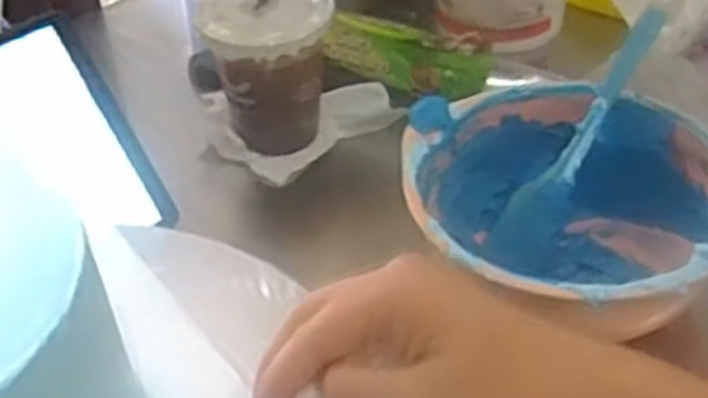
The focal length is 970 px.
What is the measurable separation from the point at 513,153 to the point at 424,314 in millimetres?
336

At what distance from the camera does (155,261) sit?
410 mm

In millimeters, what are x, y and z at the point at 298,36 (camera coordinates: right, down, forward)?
(-36, -107, 635)

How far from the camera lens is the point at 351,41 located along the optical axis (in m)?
0.721

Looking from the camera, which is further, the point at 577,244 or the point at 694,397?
the point at 577,244

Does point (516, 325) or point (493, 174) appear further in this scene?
point (493, 174)

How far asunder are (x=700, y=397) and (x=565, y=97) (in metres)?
0.337

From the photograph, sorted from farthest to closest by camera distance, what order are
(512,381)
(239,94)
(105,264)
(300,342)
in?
(239,94), (105,264), (300,342), (512,381)

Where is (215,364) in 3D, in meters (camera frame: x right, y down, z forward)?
(-0.051, 0.062, 0.367)

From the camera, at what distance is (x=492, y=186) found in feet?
1.987

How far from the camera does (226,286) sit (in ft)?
1.309

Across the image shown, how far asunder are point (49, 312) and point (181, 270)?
0.157m

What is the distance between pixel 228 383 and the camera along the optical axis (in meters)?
0.359

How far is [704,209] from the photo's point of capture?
56.4cm

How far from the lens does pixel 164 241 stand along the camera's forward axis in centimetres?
42.2

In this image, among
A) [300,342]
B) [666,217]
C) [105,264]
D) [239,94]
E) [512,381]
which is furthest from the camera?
[239,94]

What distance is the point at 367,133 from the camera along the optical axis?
0.701 meters

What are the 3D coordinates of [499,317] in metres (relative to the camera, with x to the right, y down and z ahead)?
(0.042, 0.034, 0.280)

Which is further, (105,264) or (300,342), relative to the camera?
(105,264)

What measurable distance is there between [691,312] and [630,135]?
0.372 feet

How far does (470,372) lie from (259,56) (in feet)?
1.242

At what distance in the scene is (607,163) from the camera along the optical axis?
60.0 centimetres

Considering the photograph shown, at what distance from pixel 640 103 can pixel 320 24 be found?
21.3cm
